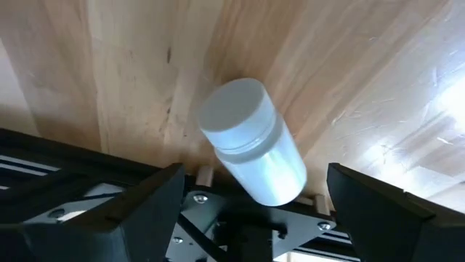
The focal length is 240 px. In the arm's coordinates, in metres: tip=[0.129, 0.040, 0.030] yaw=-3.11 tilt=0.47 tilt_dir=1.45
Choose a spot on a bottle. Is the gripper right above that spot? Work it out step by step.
Bottle: at (250, 142)
Spot straight below the gripper: (260, 160)
Gap right in the picture ≈ -0.006 m
Gap up in the picture ≈ 0.010 m
Picture right, in the arm's axes = (cos(yaw), sin(yaw)) = (cos(-3.11), sin(-3.11)) = (-1.000, -0.032)
Picture up, in the arm's axes = (-sin(yaw), cos(yaw)) = (0.032, -1.000)
Move = gap right · picture right + gap up · picture up = -0.006 · (-1.000, -0.032) + 0.010 · (0.032, -1.000) = (0.006, -0.010) m
Goal = tip + move = (0.129, 0.040) + (0.006, -0.010) = (0.135, 0.030) m
Length of the move = √(0.006² + (-0.010)²) = 0.012 m
Lined up (within 0.02 m)? 0.012 < 0.02, so yes
